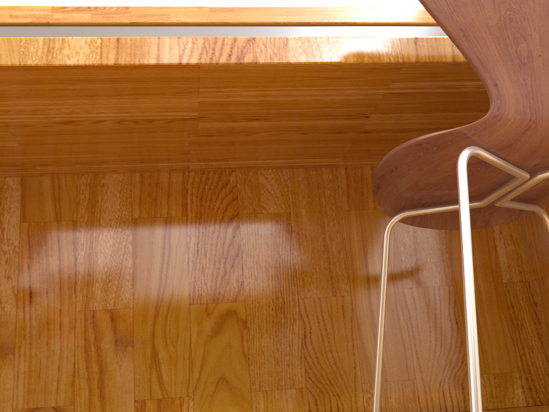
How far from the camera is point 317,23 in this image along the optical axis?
1.52 m

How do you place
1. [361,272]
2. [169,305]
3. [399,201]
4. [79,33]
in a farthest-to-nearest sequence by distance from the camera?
[79,33], [361,272], [169,305], [399,201]

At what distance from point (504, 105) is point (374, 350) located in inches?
25.6

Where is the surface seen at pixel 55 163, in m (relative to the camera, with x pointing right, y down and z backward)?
(-0.46, -0.09, -1.20)

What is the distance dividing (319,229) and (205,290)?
289 mm

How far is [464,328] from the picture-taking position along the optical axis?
1.28 metres

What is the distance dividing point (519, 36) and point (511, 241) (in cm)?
69

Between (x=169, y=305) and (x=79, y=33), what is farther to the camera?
(x=79, y=33)

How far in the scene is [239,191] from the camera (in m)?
1.31

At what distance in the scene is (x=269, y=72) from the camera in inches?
36.6

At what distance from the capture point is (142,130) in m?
1.09

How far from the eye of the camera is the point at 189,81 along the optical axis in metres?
0.93

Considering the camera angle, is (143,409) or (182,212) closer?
(143,409)

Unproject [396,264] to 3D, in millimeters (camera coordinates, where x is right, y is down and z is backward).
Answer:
(273, 132, -1309)

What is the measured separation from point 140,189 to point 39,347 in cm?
39

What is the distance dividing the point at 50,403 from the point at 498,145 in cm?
94

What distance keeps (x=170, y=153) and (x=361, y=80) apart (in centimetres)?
43

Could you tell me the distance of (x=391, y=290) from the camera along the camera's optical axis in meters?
1.29

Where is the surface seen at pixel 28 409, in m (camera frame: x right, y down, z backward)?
(-0.48, 0.40, -1.11)

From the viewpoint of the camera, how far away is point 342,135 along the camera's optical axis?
1.19 m

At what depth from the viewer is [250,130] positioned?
1128 millimetres

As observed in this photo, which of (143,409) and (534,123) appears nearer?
(534,123)

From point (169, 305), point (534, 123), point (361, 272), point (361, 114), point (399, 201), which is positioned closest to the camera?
point (534, 123)
